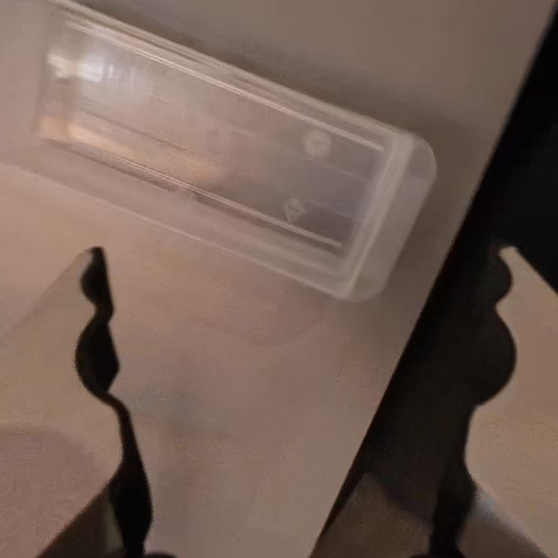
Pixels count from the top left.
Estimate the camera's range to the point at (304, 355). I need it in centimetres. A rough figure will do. about 22 cm
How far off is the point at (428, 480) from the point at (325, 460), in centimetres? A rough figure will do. about 6 cm
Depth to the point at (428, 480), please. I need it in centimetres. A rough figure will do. about 25 cm
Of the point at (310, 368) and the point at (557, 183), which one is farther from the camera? the point at (310, 368)
